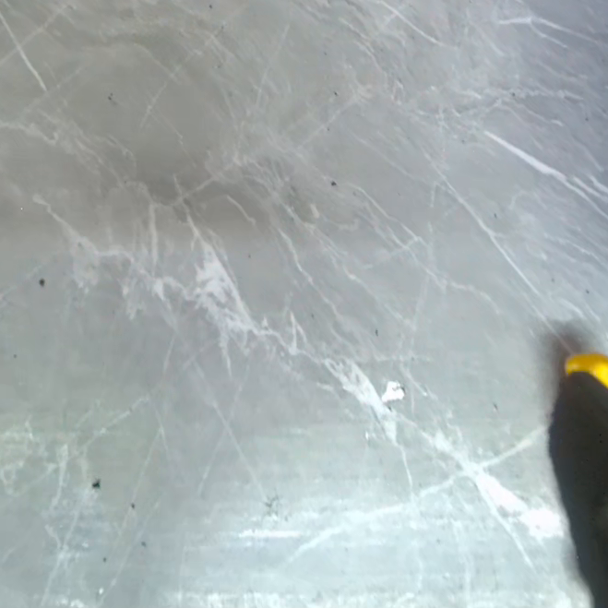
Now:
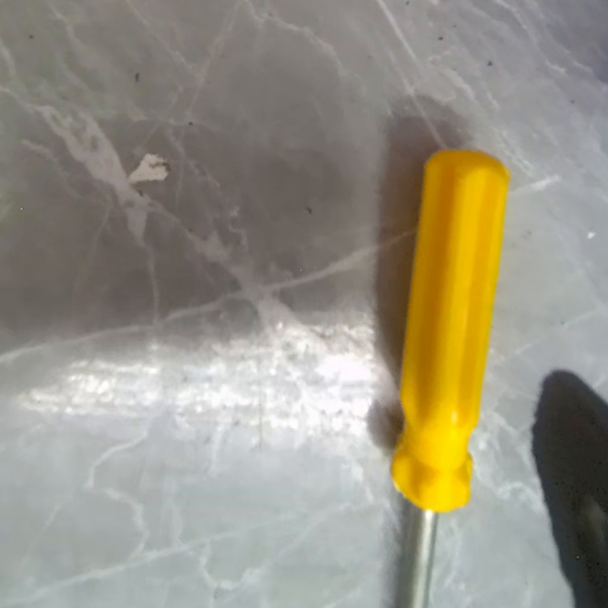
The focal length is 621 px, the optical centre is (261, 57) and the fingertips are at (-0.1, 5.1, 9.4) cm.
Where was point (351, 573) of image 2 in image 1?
out of view
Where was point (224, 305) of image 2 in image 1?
[454, 482]
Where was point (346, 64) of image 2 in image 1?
[499, 305]
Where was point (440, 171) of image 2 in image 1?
[574, 368]
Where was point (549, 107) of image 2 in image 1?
out of view
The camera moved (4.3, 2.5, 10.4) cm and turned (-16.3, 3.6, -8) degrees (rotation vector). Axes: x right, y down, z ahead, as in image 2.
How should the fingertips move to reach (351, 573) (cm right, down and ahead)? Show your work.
Same point in image 1: out of view, so can't triangulate
Depth by eye: about 13.9 cm
Right of the camera: about 2.0 cm
Down from the camera: about 10.8 cm
From the fingertips = (right, down, depth) - fingertips = (2.0, 10.8, 13.9) - (-0.1, 5.1, 9.4) = (2.1, 5.7, 4.5) cm
Would the fingertips close on that exact spot? no
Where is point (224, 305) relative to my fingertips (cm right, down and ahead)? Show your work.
Same point in image 1: (454, 482)
Lens distortion: small
Without the rotation = (454, 482) rotated by (16.3, -3.6, 8) degrees = (349, 272)
Parallax in x = 349 - 224 = 125 px
Pixels from centre = 349 - 261 = 88 px
Depth = (focal length * move right - pixels from centre * move ahead) / parallax = (621 * 4.3 - 88 * 10.4) / 125 = (2670.3 - 915.2) / 125 = 1755.1 / 125 = 14.0 cm
Right of the camera: about -0.8 cm
Down from the camera: about 5.3 cm
From the fingertips = (right, down, depth) - fingertips = (-0.8, 5.3, 14.0) - (-0.1, 5.1, 9.4) = (-0.7, 0.2, 4.6) cm
Would the fingertips close on that exact spot? no
